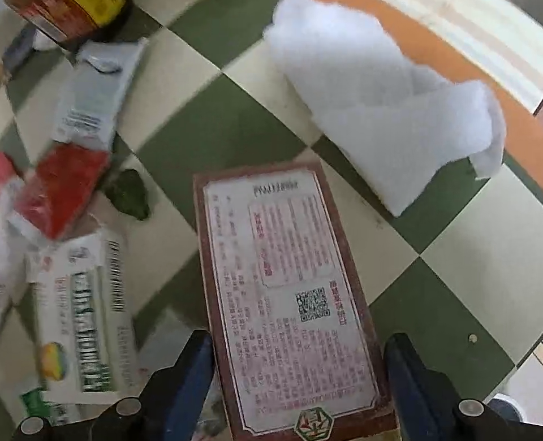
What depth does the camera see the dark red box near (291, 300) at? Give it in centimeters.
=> About 11.7 cm.
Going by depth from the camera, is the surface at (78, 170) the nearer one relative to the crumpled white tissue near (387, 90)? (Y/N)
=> N.
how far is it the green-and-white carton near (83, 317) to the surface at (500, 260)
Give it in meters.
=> About 0.209 m.
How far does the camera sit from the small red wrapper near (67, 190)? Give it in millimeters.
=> About 190 mm.
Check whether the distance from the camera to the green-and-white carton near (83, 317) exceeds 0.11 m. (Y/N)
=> Y.
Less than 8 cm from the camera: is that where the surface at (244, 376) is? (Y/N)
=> N.
